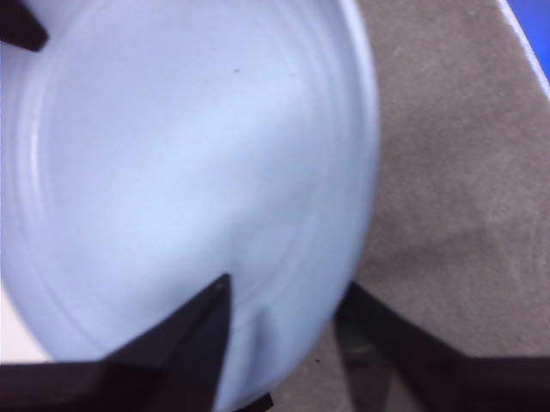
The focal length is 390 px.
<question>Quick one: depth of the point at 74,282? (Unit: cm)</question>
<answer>17.2 cm</answer>
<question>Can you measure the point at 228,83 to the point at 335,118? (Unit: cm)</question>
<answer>4.5 cm</answer>
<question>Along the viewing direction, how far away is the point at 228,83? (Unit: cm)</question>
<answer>14.8 cm</answer>
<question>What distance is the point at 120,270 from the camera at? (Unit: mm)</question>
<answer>164 mm</answer>
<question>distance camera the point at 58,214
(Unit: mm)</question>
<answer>176 mm</answer>
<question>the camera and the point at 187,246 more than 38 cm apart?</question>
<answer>no</answer>
